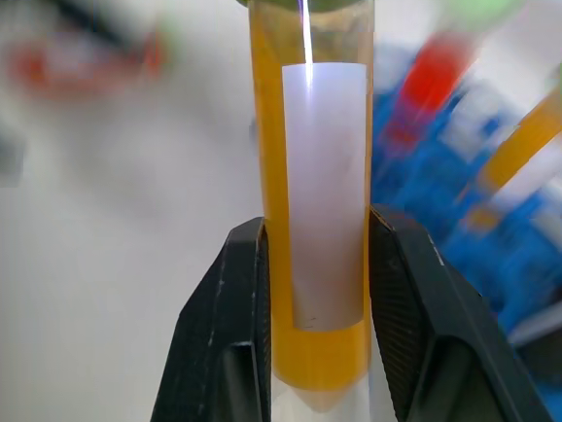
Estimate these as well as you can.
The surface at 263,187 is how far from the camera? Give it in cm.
9.0 cm
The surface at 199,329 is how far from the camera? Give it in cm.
6.2 cm
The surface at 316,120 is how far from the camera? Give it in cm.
7.9 cm
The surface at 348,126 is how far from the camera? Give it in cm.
8.0 cm
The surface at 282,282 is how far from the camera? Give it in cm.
9.2 cm
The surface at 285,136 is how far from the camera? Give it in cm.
8.2 cm
